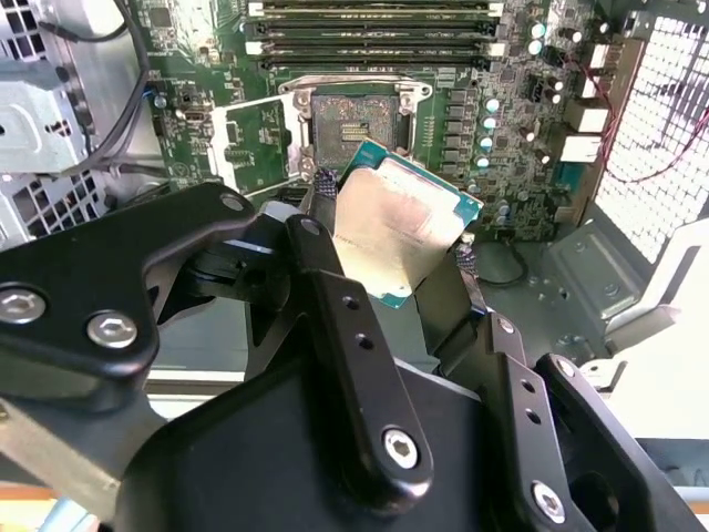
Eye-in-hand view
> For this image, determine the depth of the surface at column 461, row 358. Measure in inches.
4.7 inches.
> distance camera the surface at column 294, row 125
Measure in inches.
11.8 inches.
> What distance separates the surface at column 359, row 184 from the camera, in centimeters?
13.7 centimeters.
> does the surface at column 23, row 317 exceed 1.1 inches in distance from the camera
Yes.
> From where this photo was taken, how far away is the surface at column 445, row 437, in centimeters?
7.7 centimeters.
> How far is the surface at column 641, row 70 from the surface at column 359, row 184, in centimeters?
21.1 centimeters.
